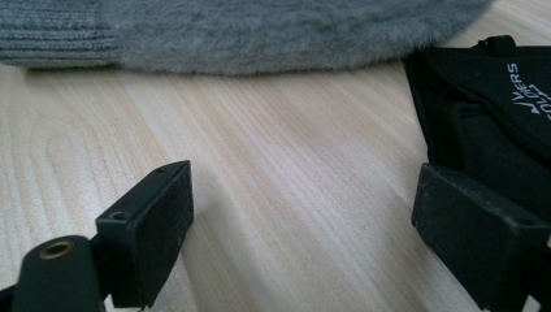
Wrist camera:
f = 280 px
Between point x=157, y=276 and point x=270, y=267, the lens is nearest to point x=157, y=276.
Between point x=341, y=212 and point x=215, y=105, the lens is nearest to point x=341, y=212.
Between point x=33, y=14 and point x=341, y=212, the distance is 14.6cm.
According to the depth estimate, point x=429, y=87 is 12.6cm from the camera.
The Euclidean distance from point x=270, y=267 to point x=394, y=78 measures 10.4cm.
